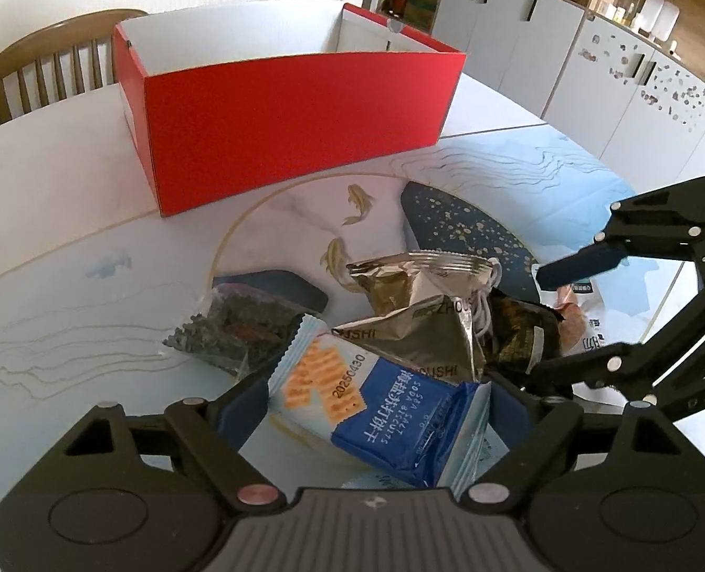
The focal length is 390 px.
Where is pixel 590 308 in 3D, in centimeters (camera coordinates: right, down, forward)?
(19.2, 1.8, 27.6)

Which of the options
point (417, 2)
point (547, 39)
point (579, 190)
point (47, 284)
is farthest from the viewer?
point (417, 2)

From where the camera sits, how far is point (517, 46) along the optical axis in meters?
1.82

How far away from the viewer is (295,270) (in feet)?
0.83

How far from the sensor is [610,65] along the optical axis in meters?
1.43

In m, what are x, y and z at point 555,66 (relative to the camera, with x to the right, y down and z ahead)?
(1.096, -1.211, 1.696)

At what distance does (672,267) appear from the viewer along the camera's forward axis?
344mm

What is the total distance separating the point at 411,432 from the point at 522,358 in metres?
0.10

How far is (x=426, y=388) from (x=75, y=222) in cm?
27.9

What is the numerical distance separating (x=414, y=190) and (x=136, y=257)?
23.0cm

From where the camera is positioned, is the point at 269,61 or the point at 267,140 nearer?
the point at 269,61

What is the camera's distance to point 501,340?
20.6 centimetres

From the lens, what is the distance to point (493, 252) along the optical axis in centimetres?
29.6

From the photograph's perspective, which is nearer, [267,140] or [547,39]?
[267,140]

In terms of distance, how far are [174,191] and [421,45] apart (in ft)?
0.92

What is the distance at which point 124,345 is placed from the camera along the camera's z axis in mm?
195

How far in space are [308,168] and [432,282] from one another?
0.17m

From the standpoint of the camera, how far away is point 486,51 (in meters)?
2.00

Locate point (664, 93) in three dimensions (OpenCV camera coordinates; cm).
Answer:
(148.4, -93.2, 126.4)

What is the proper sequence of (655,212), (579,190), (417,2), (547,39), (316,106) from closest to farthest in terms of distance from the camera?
(655,212), (316,106), (579,190), (547,39), (417,2)

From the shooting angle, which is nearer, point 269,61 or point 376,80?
point 269,61

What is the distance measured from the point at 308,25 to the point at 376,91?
0.22m

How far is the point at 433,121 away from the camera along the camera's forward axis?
360 millimetres
